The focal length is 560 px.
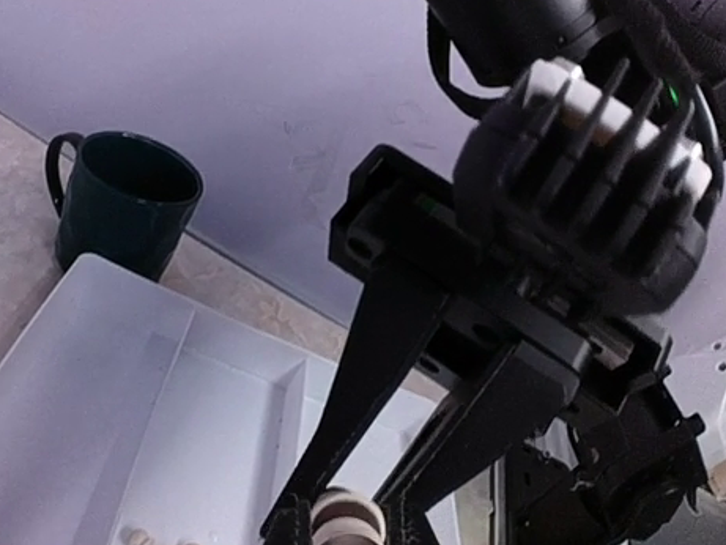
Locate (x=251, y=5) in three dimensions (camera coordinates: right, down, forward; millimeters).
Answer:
(-98, -236, 448)

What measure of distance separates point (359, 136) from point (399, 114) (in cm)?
4.1

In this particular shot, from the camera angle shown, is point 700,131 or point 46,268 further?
point 46,268

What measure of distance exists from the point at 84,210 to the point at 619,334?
11.98 inches

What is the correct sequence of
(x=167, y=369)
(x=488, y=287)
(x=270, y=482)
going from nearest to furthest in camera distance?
(x=488, y=287) → (x=270, y=482) → (x=167, y=369)

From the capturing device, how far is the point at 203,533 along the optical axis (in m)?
0.25

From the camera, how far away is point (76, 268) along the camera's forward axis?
1.003ft

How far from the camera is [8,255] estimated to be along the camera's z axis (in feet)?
1.07

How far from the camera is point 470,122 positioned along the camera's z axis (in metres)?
0.47

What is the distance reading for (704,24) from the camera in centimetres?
16.8

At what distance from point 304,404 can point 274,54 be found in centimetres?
30.2

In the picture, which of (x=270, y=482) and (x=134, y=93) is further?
(x=134, y=93)

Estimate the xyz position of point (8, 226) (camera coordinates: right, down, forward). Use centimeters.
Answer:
(-25.6, -3.2, 34.5)

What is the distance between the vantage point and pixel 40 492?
0.22 m

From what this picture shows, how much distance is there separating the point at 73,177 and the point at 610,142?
333 mm

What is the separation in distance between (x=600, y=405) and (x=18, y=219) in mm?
392

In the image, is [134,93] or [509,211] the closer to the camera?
[509,211]

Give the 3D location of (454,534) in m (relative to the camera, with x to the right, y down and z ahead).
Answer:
(0.054, 0.152, 0.297)

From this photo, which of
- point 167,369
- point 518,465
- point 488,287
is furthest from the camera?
point 518,465

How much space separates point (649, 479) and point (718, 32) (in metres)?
0.24

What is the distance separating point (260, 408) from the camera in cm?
34.6

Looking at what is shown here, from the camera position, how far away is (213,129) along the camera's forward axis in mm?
505

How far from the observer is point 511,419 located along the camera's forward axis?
127 mm
